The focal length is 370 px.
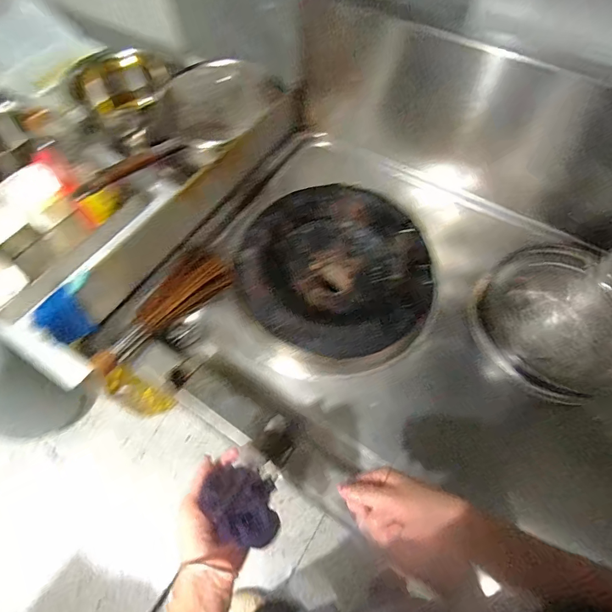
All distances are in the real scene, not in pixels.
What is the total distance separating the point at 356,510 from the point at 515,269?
0.768 metres

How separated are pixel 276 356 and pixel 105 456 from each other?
1216 mm

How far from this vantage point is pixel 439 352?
75.2cm

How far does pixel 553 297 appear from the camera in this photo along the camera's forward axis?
2.915ft

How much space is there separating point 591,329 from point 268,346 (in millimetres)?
730

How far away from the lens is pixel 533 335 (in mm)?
863

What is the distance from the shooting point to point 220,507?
1.298 ft

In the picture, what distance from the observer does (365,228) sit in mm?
897

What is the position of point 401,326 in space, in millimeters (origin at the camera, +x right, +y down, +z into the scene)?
(195, 41, 761)

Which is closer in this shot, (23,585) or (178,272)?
(178,272)

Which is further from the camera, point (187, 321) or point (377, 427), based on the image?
point (187, 321)

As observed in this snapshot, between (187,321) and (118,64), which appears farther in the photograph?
(118,64)

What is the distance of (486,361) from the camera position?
747mm

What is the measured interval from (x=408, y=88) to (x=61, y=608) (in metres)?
1.986

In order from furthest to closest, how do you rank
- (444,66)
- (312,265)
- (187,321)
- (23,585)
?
(23,585) → (444,66) → (312,265) → (187,321)

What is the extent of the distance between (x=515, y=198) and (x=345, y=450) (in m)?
0.885

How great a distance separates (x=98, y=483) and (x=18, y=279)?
1039 mm

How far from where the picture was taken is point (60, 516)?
57.22 inches

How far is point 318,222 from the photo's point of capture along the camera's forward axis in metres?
0.889

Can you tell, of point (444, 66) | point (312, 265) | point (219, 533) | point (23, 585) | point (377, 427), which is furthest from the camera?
point (23, 585)

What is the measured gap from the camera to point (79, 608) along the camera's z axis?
124.9cm

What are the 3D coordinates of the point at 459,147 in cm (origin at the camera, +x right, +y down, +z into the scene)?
(46.0, -47.7, 111.7)

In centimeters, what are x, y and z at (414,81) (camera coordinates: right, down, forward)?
(30.8, -63.9, 105.4)
